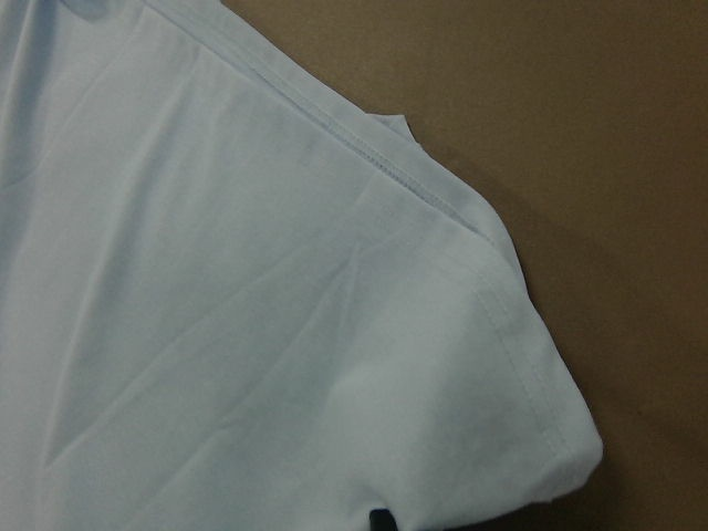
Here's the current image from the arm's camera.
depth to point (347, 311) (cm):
25
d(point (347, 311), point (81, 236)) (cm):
19
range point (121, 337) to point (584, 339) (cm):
24
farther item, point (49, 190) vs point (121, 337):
point (49, 190)
